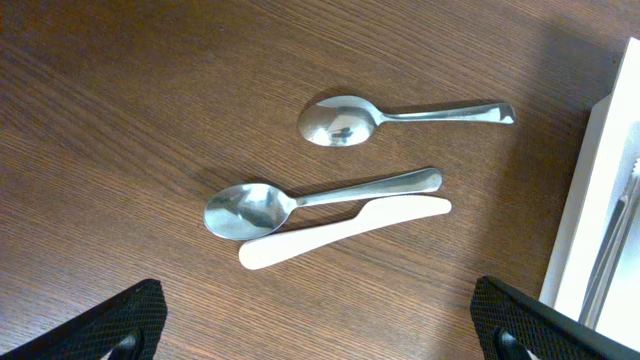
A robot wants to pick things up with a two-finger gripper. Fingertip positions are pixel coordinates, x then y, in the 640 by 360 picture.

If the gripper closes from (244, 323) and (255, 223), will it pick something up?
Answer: No

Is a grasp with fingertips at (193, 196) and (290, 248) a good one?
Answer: Yes

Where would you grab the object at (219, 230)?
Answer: [[251, 171], [258, 251]]

